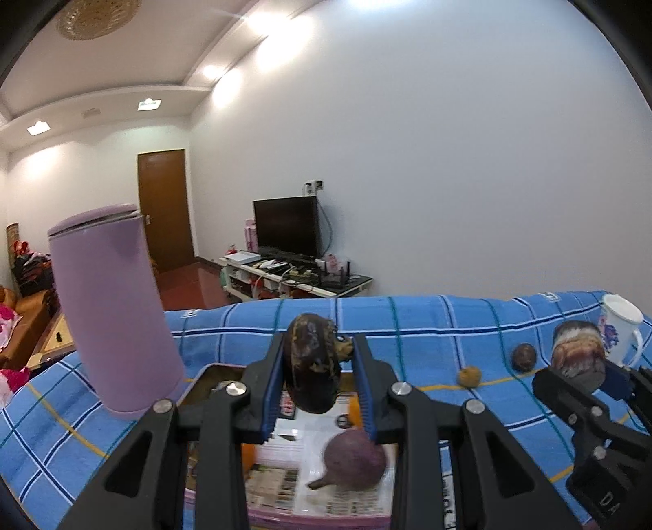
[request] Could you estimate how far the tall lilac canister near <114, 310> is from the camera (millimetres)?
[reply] 179
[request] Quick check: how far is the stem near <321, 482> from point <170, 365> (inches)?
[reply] 8.5
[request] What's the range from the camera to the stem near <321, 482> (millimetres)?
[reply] 137
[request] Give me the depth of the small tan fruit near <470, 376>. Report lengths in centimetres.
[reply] 23.5
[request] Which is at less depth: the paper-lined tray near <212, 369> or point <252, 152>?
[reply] paper-lined tray near <212, 369>
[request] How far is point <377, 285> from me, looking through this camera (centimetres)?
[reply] 161.5
